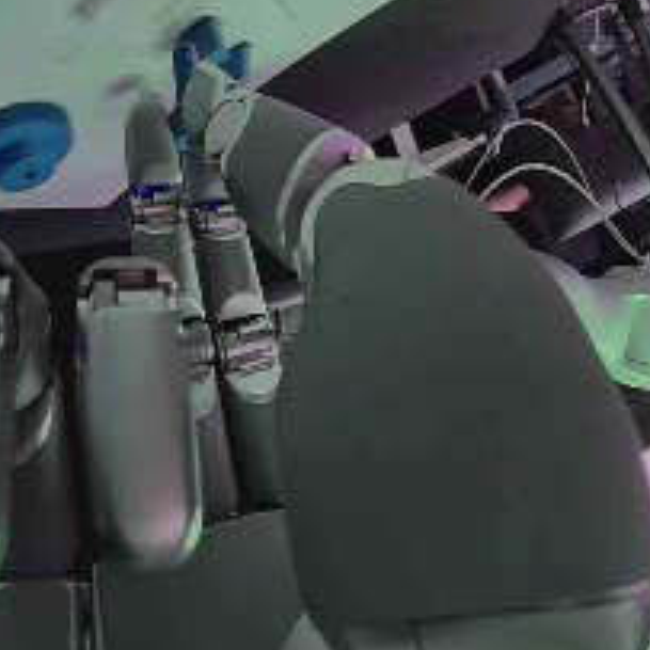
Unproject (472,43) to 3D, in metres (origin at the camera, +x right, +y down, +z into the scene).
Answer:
(0.175, -0.258, 0.438)

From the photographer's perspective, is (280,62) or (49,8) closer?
(49,8)

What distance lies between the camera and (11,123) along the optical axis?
0.166 m

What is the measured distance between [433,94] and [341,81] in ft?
0.854

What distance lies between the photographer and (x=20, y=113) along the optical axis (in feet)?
0.554

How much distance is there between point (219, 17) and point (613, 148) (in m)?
1.509

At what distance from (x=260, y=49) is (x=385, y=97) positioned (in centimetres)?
28.7

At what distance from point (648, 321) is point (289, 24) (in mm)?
461

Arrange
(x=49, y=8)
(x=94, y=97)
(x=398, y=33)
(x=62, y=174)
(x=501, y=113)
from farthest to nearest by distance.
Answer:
1. (x=501, y=113)
2. (x=398, y=33)
3. (x=62, y=174)
4. (x=94, y=97)
5. (x=49, y=8)

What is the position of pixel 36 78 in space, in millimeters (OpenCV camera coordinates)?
(-138, -90, 162)

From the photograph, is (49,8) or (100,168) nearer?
(49,8)

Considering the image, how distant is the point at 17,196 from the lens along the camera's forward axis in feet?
0.820

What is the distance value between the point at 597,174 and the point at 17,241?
1.621 meters

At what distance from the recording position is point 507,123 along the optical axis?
1181 mm

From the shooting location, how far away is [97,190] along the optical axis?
0.319 metres

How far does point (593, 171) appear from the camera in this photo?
1.305m

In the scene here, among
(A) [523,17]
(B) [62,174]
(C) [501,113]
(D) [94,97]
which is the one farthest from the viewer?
(C) [501,113]

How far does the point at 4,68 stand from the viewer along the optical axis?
143 mm

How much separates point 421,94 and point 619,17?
48.3 cm

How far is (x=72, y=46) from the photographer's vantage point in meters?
0.157

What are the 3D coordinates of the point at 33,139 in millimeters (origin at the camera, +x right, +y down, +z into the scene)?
(-151, -73, 181)

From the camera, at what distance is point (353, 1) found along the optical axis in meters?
0.240
